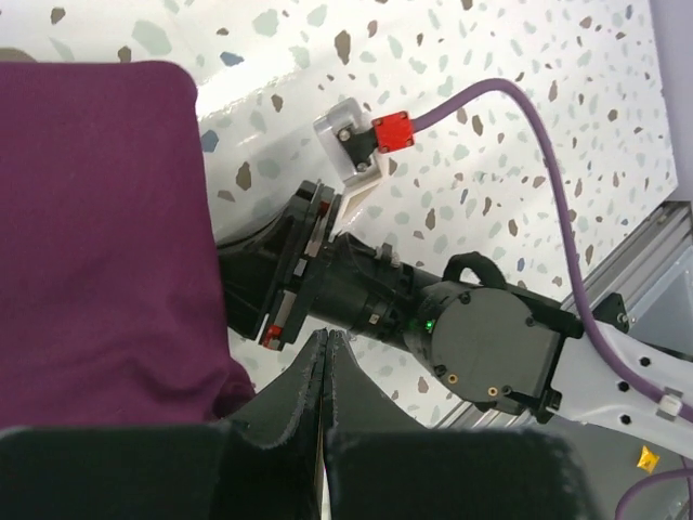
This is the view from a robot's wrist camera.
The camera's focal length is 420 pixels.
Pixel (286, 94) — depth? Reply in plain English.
The camera is separated from pixel (286, 94) by 32.0 cm.
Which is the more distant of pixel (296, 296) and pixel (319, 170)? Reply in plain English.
In this photo, of pixel (296, 296) and pixel (319, 170), the more distant one is pixel (319, 170).
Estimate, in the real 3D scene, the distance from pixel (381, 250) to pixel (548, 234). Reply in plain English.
The vector from pixel (381, 250) to pixel (548, 234) has a length of 30.2 cm.
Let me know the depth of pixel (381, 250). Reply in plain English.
Measured from the camera, pixel (381, 250) is 27.8 cm away.
